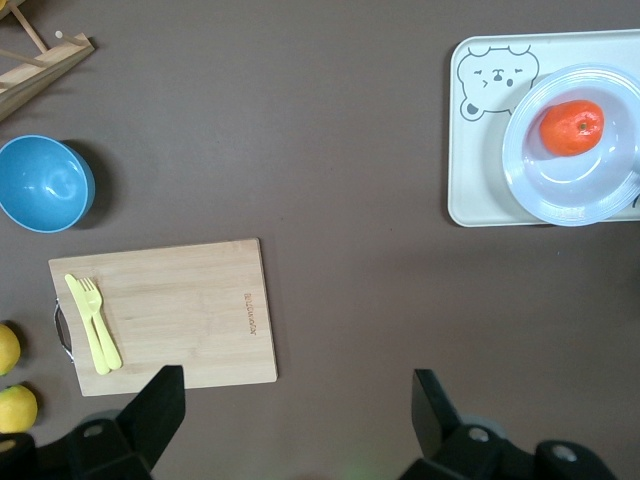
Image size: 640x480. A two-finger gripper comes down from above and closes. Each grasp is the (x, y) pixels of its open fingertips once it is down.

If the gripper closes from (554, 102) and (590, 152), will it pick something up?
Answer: Yes

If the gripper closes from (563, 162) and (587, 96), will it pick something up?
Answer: Yes

